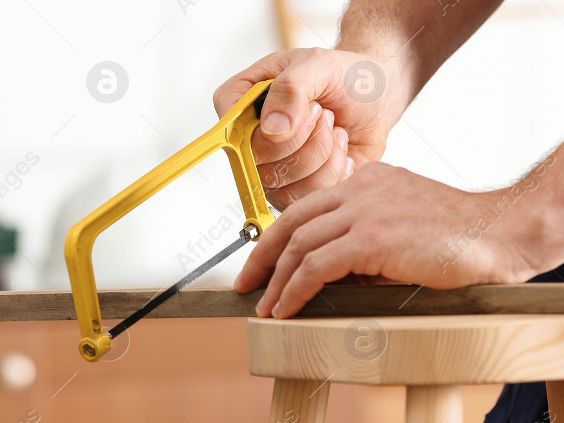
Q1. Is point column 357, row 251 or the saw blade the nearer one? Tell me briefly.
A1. Point column 357, row 251.

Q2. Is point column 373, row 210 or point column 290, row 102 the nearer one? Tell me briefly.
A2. Point column 373, row 210.

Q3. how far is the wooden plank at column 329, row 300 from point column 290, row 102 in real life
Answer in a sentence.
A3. It comes to 19.5 cm.

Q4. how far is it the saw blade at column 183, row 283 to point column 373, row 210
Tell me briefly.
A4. Roughly 18.2 cm in a straight line.

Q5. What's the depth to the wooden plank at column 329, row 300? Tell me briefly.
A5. Looks like 66.2 cm.

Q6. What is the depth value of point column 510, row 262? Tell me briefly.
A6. 63.5 cm.

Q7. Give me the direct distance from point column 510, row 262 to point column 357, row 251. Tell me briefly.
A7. About 9.3 cm apart.

